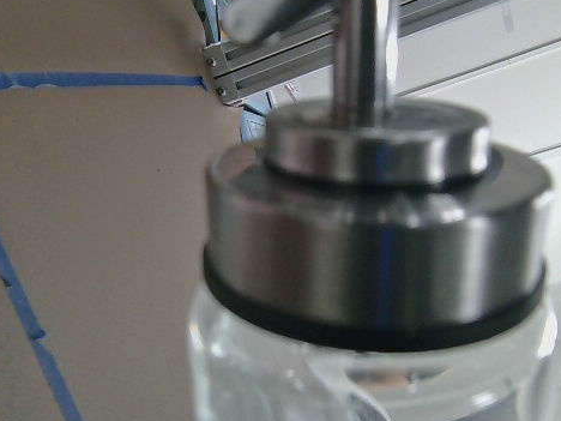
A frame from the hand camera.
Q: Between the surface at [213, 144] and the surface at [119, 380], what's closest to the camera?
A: the surface at [119, 380]
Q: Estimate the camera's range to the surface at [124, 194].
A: I'd say 384 mm.
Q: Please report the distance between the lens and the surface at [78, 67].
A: Somewhere near 377 mm.
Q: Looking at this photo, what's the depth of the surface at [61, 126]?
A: 341 mm.
